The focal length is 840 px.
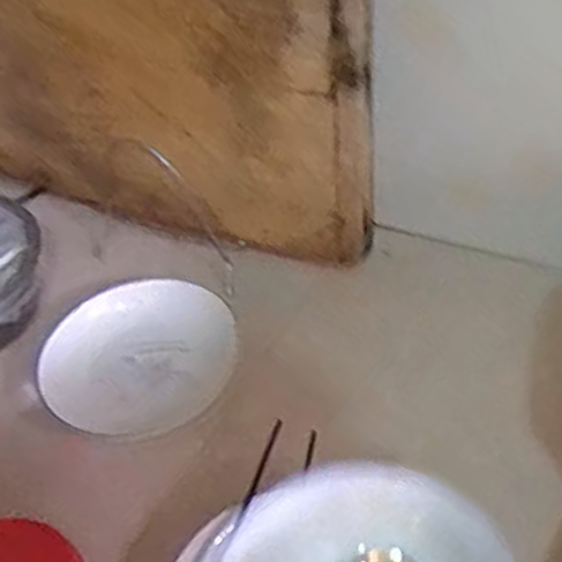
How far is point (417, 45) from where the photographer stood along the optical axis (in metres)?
0.751

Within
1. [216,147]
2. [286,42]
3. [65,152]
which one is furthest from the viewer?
[65,152]

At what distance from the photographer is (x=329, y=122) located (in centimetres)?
69.1

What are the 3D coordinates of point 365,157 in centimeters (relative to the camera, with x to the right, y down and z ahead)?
(7.1, -10.1, 70.7)

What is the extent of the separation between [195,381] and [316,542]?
0.380m

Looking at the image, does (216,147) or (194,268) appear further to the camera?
(194,268)

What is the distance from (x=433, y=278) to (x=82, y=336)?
0.327m

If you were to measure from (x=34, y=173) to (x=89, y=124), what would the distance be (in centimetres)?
19.6

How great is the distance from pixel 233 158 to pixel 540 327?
314mm

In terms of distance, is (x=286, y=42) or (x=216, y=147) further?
(x=216, y=147)

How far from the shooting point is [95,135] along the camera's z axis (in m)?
0.840

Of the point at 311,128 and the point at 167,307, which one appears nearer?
the point at 311,128

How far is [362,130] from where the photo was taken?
697 mm

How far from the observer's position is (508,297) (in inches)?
30.03

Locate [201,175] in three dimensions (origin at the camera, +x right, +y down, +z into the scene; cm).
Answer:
(-6.9, -9.4, 80.7)

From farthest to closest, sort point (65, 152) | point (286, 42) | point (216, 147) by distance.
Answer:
point (65, 152) → point (216, 147) → point (286, 42)

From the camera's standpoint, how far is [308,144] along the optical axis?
71.6cm

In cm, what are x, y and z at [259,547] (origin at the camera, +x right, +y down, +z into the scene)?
(-1.0, 12.5, 39.4)

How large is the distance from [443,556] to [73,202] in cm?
62.6

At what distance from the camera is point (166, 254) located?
0.933 metres

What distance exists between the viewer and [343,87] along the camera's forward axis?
67.6cm

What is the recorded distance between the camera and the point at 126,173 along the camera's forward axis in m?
0.863

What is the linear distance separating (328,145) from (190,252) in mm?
275
